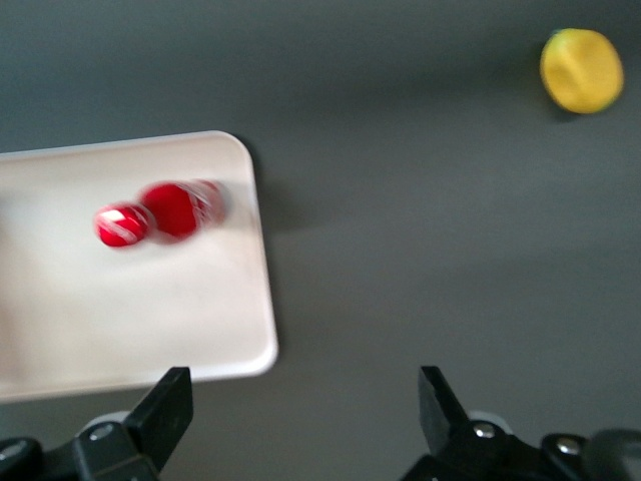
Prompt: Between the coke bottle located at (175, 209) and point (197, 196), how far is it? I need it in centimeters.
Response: 2.9 cm.

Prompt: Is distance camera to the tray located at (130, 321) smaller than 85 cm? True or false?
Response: True.

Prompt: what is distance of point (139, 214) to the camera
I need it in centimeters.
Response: 24.8 cm.

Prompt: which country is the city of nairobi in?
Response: nairobi is in kenya.

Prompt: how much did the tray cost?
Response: can't tell from a photo

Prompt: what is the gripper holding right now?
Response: it isn't holding anything.

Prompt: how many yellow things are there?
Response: there's just one yellow thing.

